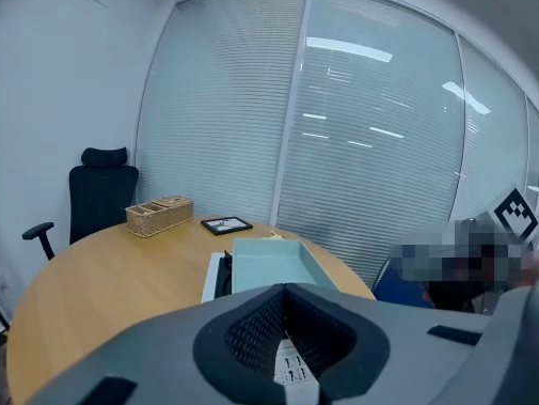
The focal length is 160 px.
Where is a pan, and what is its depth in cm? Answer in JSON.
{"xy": [269, 261], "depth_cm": 33.7}
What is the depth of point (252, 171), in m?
0.820
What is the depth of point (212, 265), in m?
0.321
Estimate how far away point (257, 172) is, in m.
0.819
